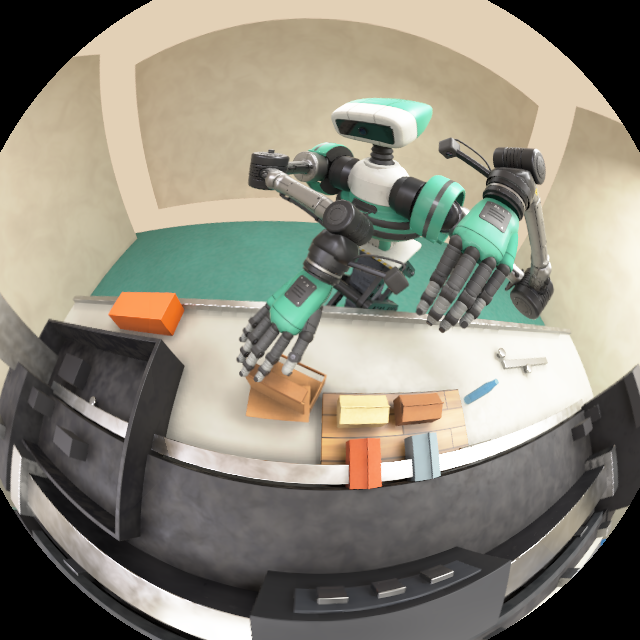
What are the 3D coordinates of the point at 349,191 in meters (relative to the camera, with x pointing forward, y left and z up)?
(0.603, -0.094, 0.407)

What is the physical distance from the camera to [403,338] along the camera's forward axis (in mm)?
591

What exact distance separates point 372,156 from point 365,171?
0.165 feet

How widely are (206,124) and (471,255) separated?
12.558 ft

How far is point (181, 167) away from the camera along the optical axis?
97.09 inches

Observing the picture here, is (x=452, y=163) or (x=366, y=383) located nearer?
(x=366, y=383)

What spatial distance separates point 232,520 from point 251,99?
379.6 cm

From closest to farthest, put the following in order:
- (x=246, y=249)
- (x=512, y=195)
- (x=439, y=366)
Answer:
(x=512, y=195) < (x=439, y=366) < (x=246, y=249)

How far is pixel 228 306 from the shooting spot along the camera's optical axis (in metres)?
0.59

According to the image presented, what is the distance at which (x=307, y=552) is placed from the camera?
8.64 inches

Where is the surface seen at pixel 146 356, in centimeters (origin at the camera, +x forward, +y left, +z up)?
(44.1, 45.8, -9.6)

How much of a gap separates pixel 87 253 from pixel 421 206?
10.634 ft

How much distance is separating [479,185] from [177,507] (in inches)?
182.09

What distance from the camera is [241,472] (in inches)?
12.39

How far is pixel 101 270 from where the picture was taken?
1.74 metres

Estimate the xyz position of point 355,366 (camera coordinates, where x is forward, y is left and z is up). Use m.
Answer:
(0.528, -0.088, -0.116)

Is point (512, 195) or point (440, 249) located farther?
point (440, 249)

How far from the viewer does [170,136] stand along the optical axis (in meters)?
1.98

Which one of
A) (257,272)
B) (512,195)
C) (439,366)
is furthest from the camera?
(257,272)

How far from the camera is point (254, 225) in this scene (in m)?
2.46

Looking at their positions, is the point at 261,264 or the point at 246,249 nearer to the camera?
the point at 261,264

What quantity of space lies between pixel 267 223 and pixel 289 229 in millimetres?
338

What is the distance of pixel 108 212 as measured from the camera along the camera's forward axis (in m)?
1.62
